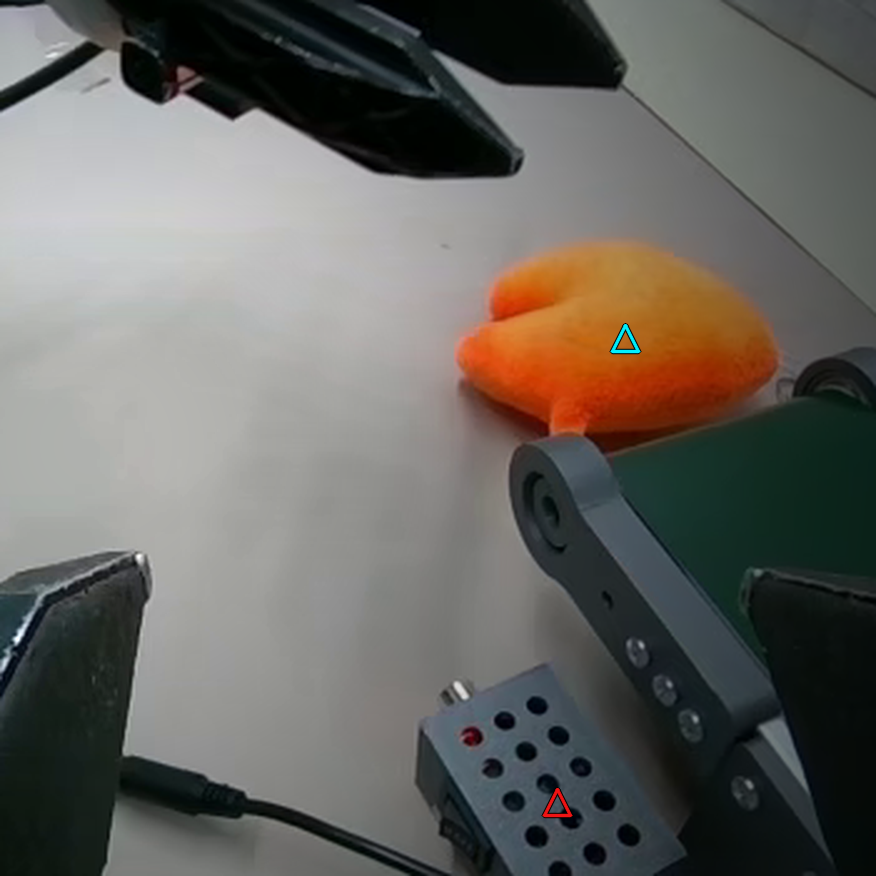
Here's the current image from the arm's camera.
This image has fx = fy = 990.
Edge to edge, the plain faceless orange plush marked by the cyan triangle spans 103 mm.
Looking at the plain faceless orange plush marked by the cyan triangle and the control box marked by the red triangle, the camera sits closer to the control box.
